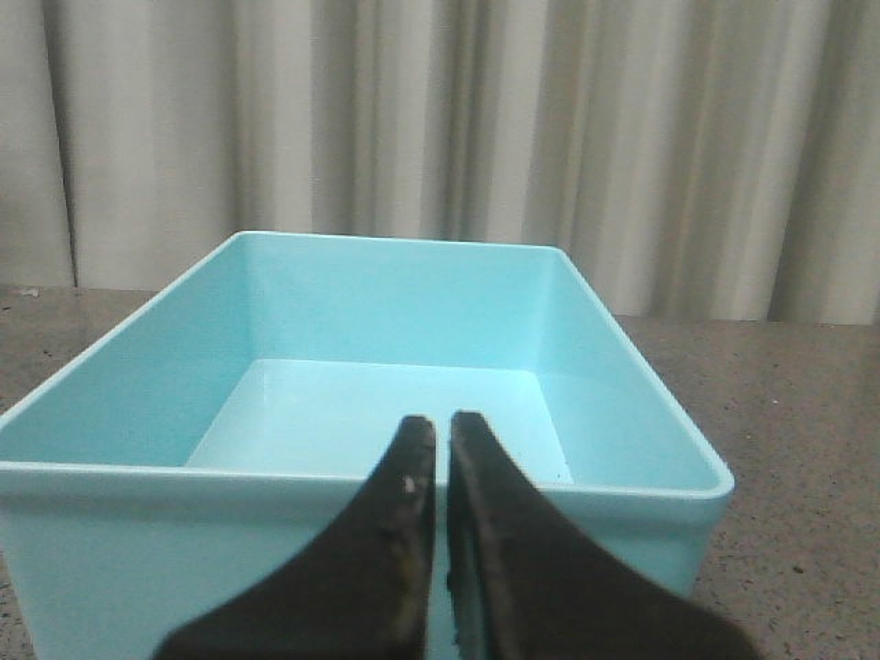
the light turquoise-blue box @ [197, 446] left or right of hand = left
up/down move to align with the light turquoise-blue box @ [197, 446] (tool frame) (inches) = down: 5.8
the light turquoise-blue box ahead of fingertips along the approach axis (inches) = 9.8
